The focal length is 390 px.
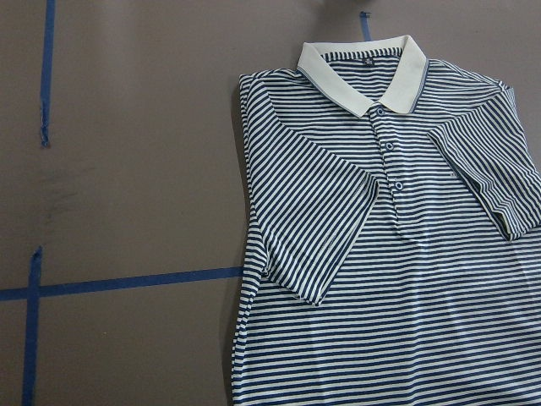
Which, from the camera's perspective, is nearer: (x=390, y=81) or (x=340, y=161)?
(x=340, y=161)

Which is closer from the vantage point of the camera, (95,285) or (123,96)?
(95,285)

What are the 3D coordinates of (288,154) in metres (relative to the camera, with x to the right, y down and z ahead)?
(0.020, -0.058, 0.449)

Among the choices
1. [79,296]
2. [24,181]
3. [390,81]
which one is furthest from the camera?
[390,81]

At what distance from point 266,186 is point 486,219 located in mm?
269

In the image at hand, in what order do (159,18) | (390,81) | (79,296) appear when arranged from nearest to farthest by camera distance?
(79,296)
(159,18)
(390,81)

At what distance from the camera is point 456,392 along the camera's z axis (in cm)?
39.3

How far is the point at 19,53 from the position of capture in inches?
16.93

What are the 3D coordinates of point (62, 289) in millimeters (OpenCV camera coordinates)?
(-191, 77, 359)

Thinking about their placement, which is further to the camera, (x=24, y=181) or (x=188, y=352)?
(x=24, y=181)

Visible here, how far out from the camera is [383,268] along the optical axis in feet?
1.388

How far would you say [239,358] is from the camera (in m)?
0.368

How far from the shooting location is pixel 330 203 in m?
0.438

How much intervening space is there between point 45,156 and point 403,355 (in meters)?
0.414

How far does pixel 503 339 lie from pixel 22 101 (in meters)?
0.571

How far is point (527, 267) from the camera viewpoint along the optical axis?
1.502 ft

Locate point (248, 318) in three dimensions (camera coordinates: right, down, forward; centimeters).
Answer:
(-2.2, 11.0, 38.1)

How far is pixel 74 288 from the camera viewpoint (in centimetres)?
36.1

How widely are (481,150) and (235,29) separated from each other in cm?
35.1

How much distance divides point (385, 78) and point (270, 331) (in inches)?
14.10

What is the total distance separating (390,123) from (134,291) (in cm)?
35.2

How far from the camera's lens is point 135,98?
0.439 m

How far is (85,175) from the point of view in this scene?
399mm
